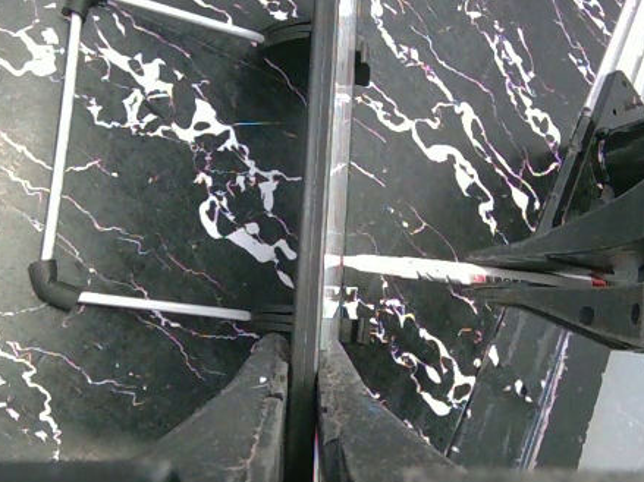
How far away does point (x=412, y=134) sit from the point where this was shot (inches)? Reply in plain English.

Point (x=412, y=134) has a depth from the camera of 17 in.

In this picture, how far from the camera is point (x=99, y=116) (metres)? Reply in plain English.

From where the picture was taken, point (x=99, y=116) is about 0.30 m away.

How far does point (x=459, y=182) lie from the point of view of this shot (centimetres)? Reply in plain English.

Point (x=459, y=182) lies at roughly 44 cm from the camera.

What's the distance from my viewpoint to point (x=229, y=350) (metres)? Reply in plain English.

Point (x=229, y=350) appears at a camera distance of 0.32 m.

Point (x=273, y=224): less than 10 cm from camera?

no

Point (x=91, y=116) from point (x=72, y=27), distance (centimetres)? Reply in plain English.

A straight line from point (x=91, y=116) to point (x=72, y=27) would be 4 cm long.

